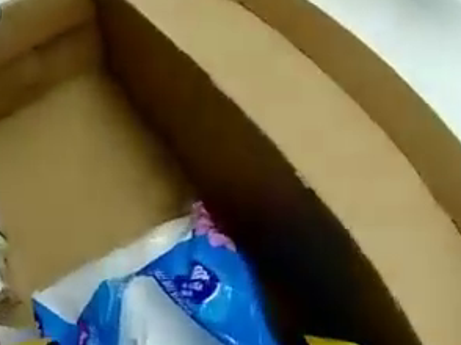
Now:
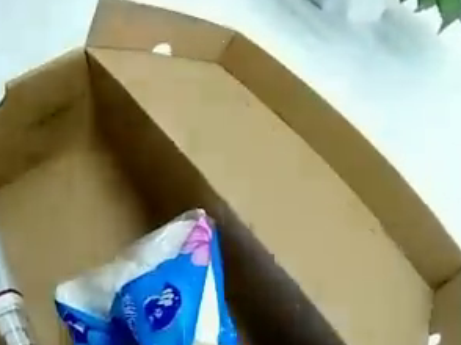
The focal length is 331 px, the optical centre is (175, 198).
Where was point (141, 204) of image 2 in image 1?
[151, 139]
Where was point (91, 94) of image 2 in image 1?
[96, 23]
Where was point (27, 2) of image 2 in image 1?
out of view
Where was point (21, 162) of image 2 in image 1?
[17, 95]
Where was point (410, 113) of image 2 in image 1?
[444, 73]
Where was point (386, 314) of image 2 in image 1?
[436, 272]
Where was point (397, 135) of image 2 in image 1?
[432, 92]
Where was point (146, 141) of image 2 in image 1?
[149, 56]
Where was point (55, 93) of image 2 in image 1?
[55, 17]
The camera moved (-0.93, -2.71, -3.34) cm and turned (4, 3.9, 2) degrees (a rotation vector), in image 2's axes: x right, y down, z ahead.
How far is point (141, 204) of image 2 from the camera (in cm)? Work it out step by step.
Same point in image 1: (151, 139)
Lens distortion: small
Corrected for the turn = (151, 139) rotated by (-4, -3.9, -2) degrees = (127, 164)
Disparity in y = 164 − 204 = -40 px
Pixels from centre = 164 − 198 = -34 px
Depth = (focal length × move down − pixels from centre × move ahead) / disparity = (331 × (-2.71) − (-34) × (-3.34)) / (-40) = (-897.01 − 113.56) / (-40) = -1010.57 / (-40) = 25.3 cm
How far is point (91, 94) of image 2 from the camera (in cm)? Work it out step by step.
Same point in image 1: (96, 23)
Lens distortion: too large to triangulate
Estimated depth ≈ 23.6 cm
